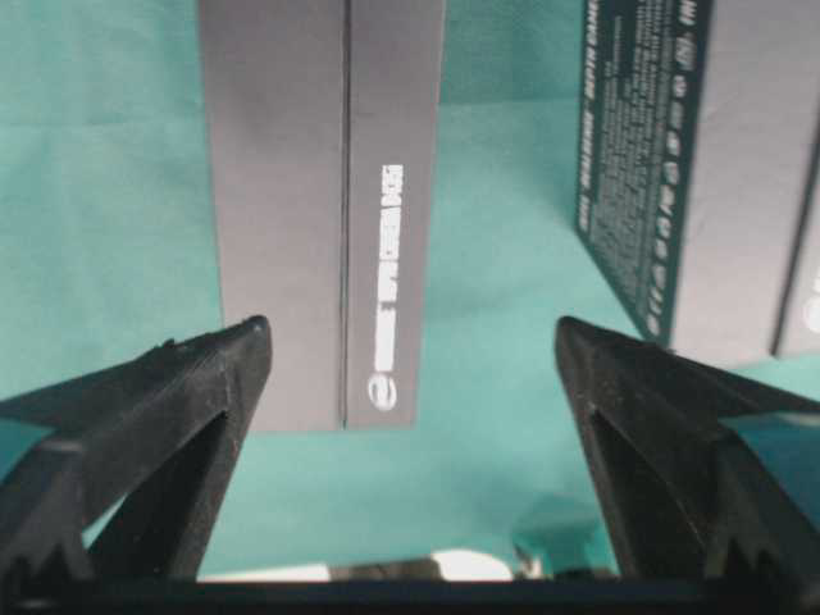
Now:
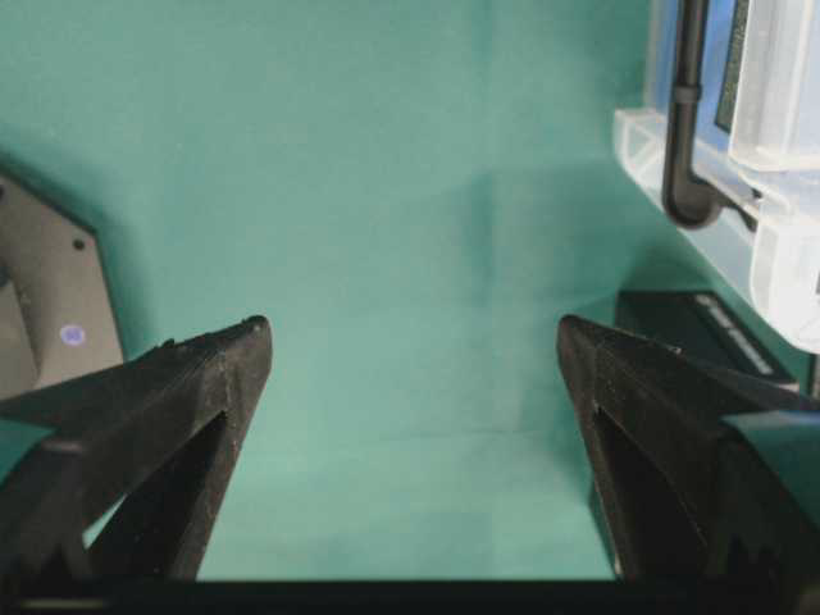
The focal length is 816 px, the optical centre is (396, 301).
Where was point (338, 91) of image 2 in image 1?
out of view
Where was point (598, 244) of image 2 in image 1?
out of view
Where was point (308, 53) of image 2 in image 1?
out of view
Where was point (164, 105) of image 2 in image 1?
out of view
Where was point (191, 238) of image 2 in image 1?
out of view
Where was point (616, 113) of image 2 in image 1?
out of view
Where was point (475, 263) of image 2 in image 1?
out of view
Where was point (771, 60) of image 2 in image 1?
out of view
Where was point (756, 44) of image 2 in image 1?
out of view
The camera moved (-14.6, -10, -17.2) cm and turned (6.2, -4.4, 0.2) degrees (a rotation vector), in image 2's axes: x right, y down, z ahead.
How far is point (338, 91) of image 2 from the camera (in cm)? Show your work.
Match in image 1: out of view, so can't triangulate
Depth by eye ≈ 36.2 cm
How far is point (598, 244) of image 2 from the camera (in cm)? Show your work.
Match in image 1: out of view, so can't triangulate
Depth by eye ≈ 40.6 cm
